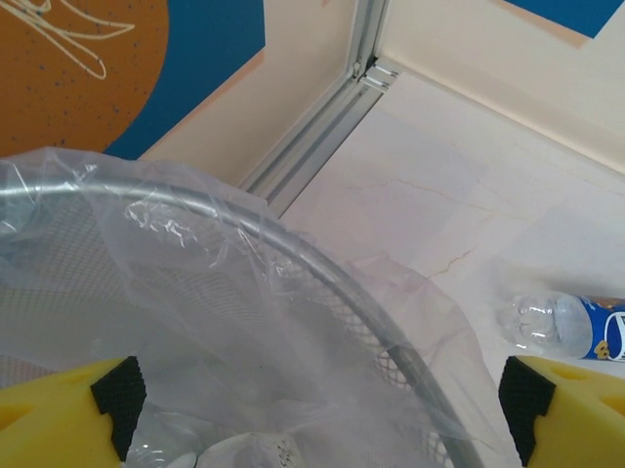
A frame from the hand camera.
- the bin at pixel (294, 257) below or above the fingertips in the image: above
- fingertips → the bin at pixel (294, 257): 4 centimeters
